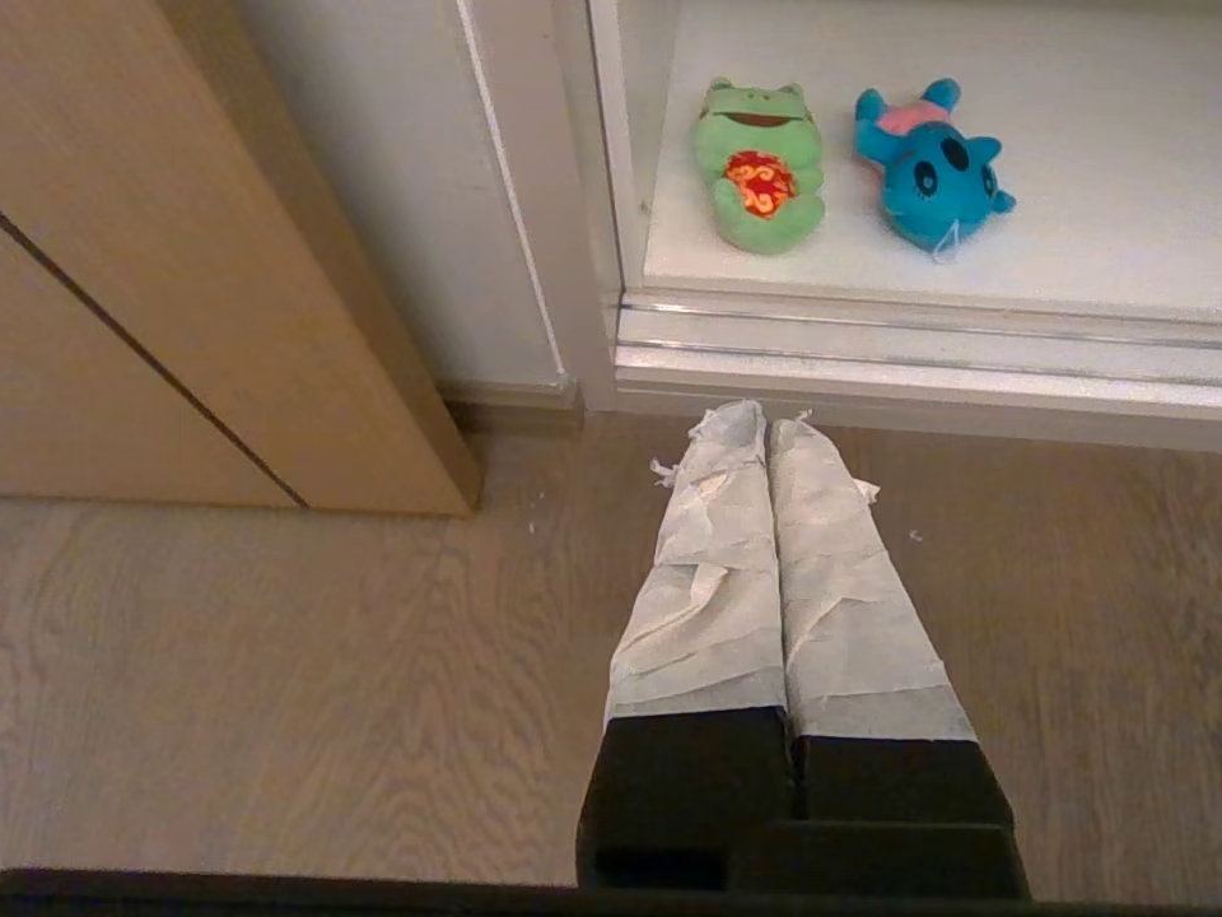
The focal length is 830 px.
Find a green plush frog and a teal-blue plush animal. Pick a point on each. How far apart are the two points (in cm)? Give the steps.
Green plush frog: pixel (755, 129), depth ≈ 77.0 cm
Teal-blue plush animal: pixel (941, 189), depth ≈ 73.1 cm
Gap in the image plane ≈ 17.6 cm
Depth gap = 77.0 - 73.1 = 3.9 cm
Straight-line distance = √(gap in the image plane² + depth gap²) = √(17.6² + 3.9²) = 18.0 cm
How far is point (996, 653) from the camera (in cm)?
70.7
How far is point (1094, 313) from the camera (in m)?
0.773
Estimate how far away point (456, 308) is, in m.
0.653
